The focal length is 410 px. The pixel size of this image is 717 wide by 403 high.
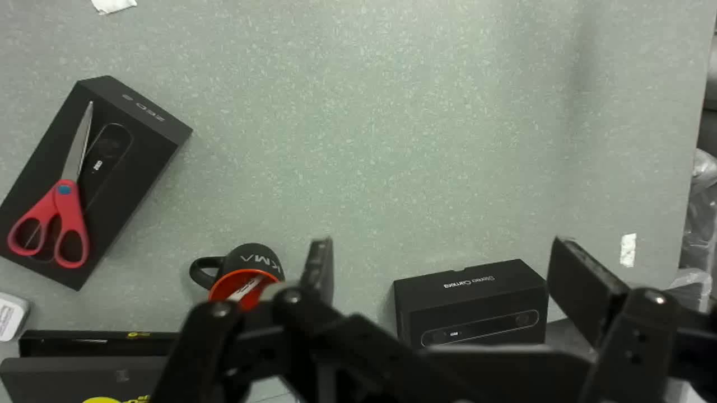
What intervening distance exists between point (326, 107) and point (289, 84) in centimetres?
5.1

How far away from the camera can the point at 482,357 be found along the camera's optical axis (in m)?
0.09

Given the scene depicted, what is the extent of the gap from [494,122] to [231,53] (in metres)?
0.34

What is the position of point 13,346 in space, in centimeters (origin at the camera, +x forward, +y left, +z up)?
(53.1, 44.7, -18.5)

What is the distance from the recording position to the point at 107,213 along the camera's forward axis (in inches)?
16.45

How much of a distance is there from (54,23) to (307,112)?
0.27 meters

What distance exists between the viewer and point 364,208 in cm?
55.2

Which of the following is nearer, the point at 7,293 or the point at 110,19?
the point at 110,19

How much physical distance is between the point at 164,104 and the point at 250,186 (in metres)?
0.13

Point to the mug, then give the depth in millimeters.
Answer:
(250, 259), 481 millimeters

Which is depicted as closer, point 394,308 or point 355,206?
point 355,206

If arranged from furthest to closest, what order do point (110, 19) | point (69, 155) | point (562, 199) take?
point (562, 199)
point (110, 19)
point (69, 155)

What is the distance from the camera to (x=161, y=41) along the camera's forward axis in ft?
1.44

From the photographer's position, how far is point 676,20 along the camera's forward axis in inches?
21.23

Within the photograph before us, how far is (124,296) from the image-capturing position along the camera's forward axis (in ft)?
1.75

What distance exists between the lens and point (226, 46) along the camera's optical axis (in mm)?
452

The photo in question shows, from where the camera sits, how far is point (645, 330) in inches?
3.66

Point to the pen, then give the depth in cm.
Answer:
[246,286], 49.9 cm

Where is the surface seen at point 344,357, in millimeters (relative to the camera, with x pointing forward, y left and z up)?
(87, 3, -33)
